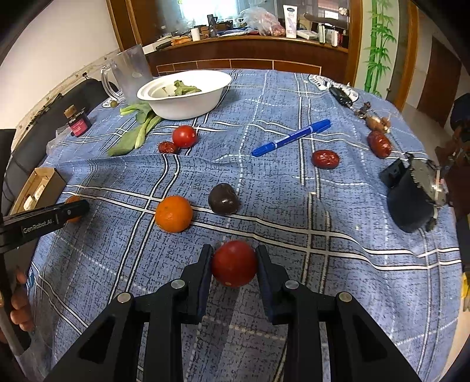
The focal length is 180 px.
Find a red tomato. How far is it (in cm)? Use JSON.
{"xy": [234, 261], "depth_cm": 9.8}
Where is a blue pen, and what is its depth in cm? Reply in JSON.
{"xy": [320, 126], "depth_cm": 20.7}
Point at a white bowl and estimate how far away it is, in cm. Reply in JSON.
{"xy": [186, 106], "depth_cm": 21.8}
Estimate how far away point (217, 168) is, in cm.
18.2
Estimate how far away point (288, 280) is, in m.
0.076
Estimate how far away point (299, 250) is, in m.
0.130
